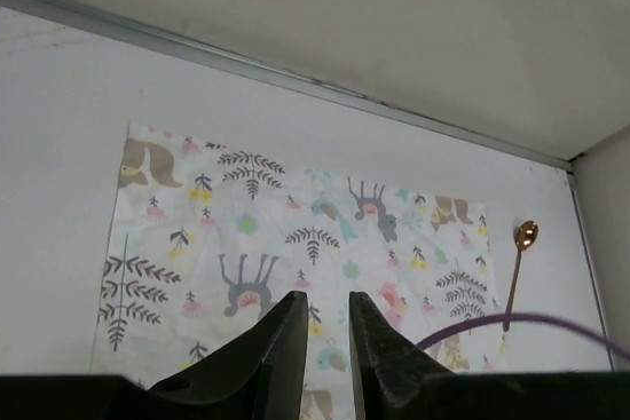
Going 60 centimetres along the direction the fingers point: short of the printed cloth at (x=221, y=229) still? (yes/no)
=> no
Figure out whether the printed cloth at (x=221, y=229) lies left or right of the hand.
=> left
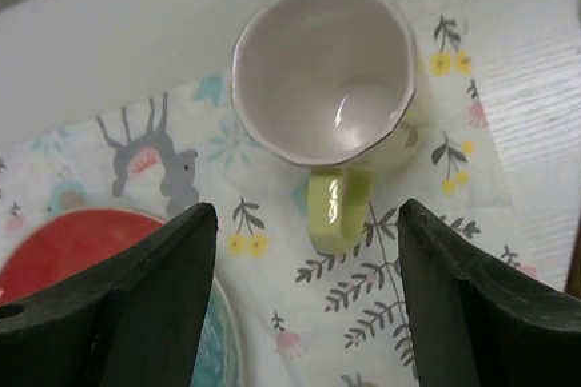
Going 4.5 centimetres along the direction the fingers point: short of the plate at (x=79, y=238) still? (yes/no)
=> yes
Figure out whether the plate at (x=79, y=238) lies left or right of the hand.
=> left
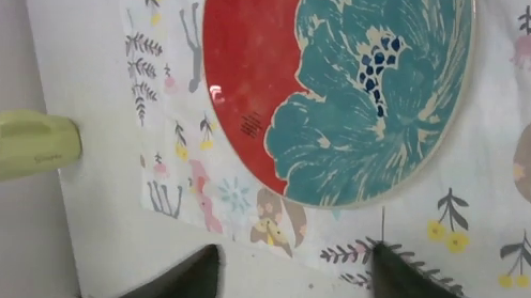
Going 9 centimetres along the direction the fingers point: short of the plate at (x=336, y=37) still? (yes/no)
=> yes
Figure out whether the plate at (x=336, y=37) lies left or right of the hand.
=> right
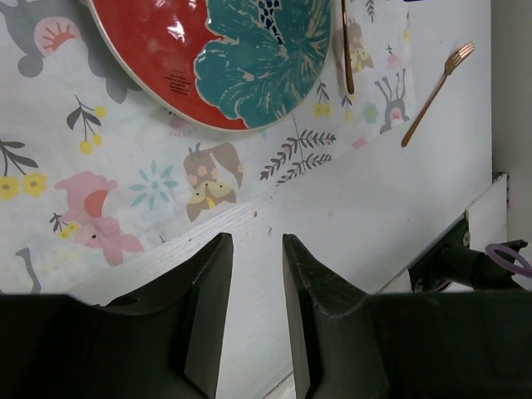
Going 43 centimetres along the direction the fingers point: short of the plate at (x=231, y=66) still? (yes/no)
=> no
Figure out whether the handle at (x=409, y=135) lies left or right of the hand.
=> right
